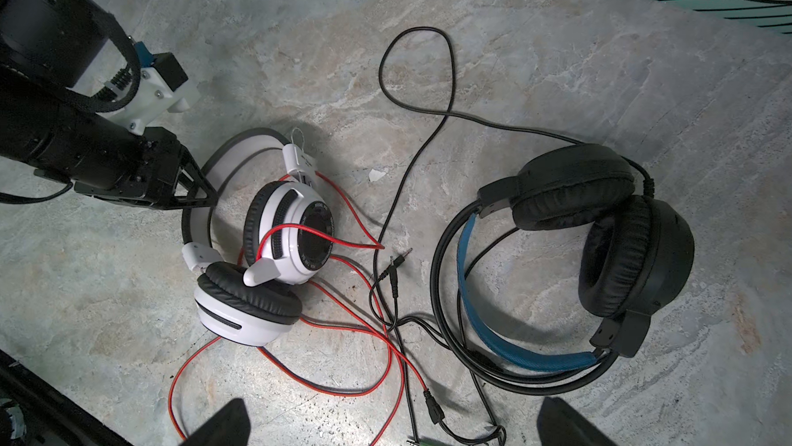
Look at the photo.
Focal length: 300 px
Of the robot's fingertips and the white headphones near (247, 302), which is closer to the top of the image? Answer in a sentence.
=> The white headphones near (247, 302) is nearer the top of the image than the robot's fingertips.
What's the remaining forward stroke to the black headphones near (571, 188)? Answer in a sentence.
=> In the gripper's forward direction, the gap from the tips to the black headphones near (571, 188) measures 169 millimeters.
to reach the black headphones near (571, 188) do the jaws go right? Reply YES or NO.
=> YES
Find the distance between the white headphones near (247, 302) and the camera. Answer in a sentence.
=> The white headphones near (247, 302) sit 277 millimeters from the camera.
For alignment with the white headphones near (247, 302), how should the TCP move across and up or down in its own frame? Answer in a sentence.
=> The sideways and vertical offset from the gripper's axis to the white headphones near (247, 302) is 133 millimeters left and 83 millimeters down.
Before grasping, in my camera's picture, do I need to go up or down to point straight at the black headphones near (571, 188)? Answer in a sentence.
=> Judging by the wrist camera, the tool tip reaches alignment with the black headphones near (571, 188) by moving up.
